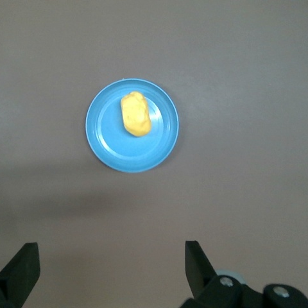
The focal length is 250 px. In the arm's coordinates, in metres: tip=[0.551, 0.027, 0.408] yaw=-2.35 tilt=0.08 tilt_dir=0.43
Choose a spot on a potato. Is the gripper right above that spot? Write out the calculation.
Potato: at (135, 114)
Going straight down, the gripper lands at: (135, 166)
Offset right in the image ≈ 0.003 m
Offset up in the image ≈ 0.110 m
Image right, in the arm's axes = (cos(yaw), sin(yaw)) = (cos(-2.35), sin(-2.35)) = (-0.703, -0.711)
Image up, in the arm's axes = (-sin(yaw), cos(yaw)) = (0.711, -0.703)
Move = offset right × image right + offset up × image up = 0.003 × (-0.703, -0.711) + 0.110 × (0.711, -0.703) = (0.076, -0.079) m
Target = tip + move = (0.551, 0.027) + (0.076, -0.079) = (0.627, -0.052) m
Length of the move = √(0.076² + (-0.079)²) = 0.110 m
Lined up (within 0.02 m)? 0.110 ≥ 0.02, so no
